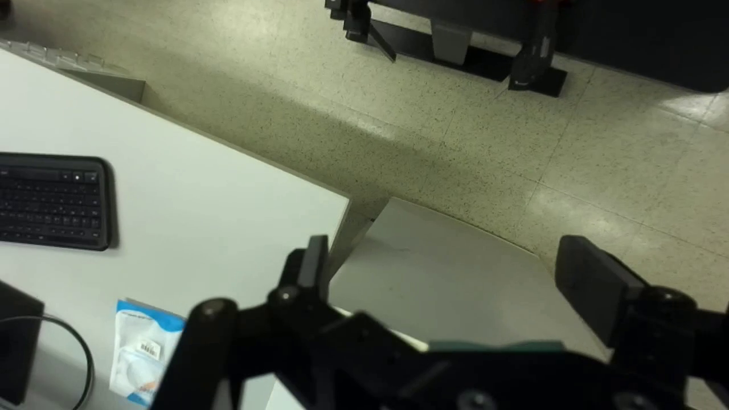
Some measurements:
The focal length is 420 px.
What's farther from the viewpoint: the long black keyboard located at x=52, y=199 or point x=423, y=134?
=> I think point x=423, y=134.
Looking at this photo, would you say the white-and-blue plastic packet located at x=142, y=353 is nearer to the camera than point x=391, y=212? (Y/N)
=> Y
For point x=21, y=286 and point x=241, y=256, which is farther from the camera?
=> Point x=21, y=286 is further away.
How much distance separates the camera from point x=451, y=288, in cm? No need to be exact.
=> Around 71 centimetres.
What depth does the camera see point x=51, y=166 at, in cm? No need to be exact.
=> About 68 centimetres from the camera.
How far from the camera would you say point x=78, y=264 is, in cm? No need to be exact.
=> 72 centimetres or so.
